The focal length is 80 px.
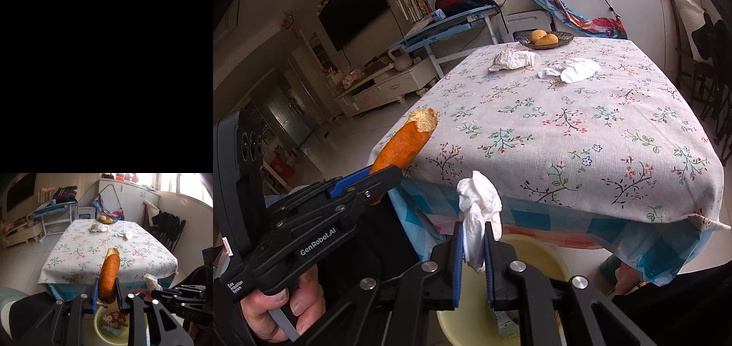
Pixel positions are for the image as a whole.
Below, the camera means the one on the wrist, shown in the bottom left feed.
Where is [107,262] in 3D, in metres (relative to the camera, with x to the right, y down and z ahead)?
(0.002, 0.006, 0.129)

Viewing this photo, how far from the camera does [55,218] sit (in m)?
1.24

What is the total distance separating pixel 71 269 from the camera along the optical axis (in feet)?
0.63

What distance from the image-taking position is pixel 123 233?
0.38 metres

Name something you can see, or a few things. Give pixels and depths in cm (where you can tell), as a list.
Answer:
- blue desk [53,209]: 83.5 cm
- flowered tablecloth [80,247]: 26.7 cm
- black folding chair [169,228]: 77.6 cm
- low TV cabinet [20,234]
- pale yellow bin [98,330]

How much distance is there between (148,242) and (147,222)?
130.1 centimetres

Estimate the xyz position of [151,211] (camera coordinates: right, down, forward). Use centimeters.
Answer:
(80.4, -83.9, 110.3)

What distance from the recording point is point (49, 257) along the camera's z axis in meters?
0.21

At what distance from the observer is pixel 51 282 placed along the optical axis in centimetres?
18.3

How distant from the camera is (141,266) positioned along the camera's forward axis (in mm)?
220

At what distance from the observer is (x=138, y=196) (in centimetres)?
105.9

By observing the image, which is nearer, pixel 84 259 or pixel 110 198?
pixel 84 259

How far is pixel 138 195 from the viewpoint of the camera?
1.05 metres

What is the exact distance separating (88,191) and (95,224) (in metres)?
1.30

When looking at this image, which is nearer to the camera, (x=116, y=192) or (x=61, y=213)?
(x=116, y=192)

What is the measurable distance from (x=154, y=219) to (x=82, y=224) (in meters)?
1.11

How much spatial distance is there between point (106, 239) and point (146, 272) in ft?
0.67

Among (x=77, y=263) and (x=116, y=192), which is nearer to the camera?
(x=77, y=263)
